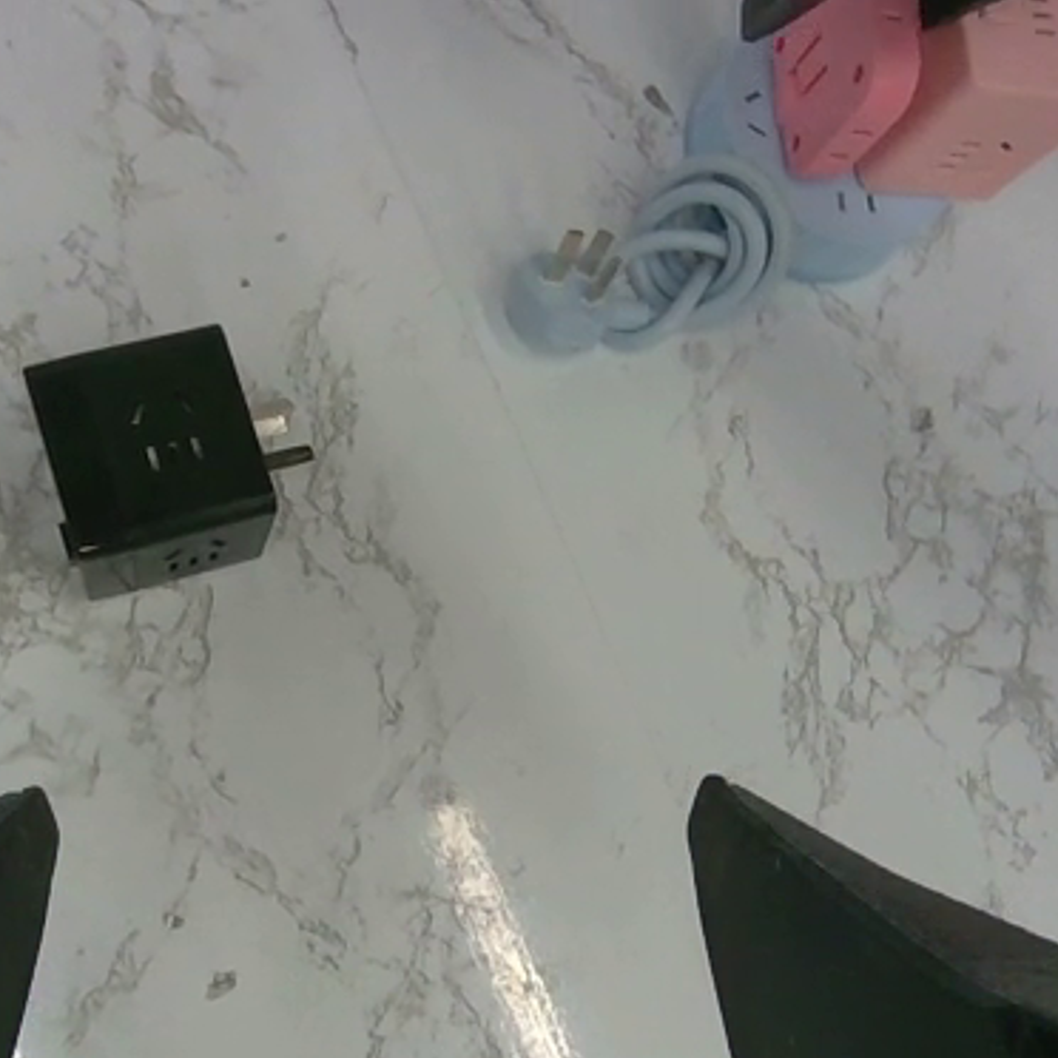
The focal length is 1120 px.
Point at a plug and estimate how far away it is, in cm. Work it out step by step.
Position in the image: (152, 433)
Opposite edges: (149, 340), (205, 570)
Apparent size = sqrt((205 - 149)^2 + (570 - 340)^2) = 237 px
True size: about 7.1 cm
Distance = focal length * true size / apparent size = 1120 * 7.1 / 237 = 33.6 cm
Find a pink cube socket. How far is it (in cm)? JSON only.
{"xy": [1019, 75], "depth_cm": 35.9}
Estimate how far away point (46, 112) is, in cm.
38.5
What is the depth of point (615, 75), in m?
0.433
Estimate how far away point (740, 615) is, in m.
0.407
